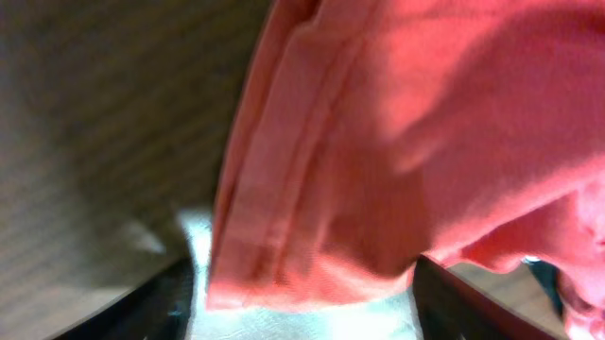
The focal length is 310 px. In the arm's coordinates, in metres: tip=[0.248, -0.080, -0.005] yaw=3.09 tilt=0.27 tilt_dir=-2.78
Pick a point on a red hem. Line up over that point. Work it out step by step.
Red hem: at (255, 210)
Where the gripper would land: (299, 281)
Gap right in the picture ≈ -0.012 m
Gap up in the picture ≈ 0.023 m
Picture right, in the arm's axes = (cos(yaw), sin(yaw)) = (cos(3.09), sin(3.09)) = (-0.999, 0.052)
Picture up, in the arm's axes = (-sin(yaw), cos(yaw)) = (-0.052, -0.999)
Move = gap right × picture right + gap up × picture up = -0.012 × (-0.999, 0.052) + 0.023 × (-0.052, -0.999) = (0.011, -0.024) m
New position = tip + move = (0.248, -0.080) + (0.011, -0.024) = (0.259, -0.104) m
Distance to move = √(0.011² + (-0.024)²) = 0.026 m
Already lined up (within 0.02 m)? 0.026 ≥ 0.02, so no
